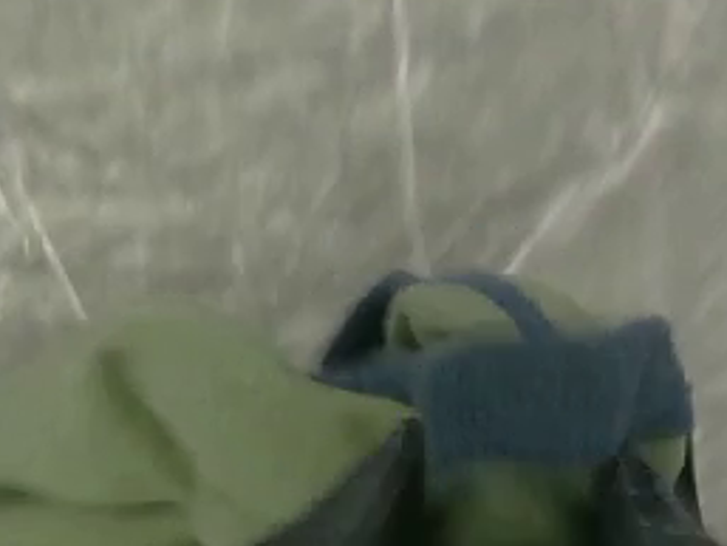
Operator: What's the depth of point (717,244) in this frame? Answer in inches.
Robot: 19.8 in
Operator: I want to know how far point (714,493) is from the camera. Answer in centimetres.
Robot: 46.2 cm
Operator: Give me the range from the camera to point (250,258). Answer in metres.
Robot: 0.467 m
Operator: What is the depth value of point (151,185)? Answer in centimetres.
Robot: 47.2 cm
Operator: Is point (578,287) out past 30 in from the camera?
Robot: Nope
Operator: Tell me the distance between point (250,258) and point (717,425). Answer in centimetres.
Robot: 21.4 cm
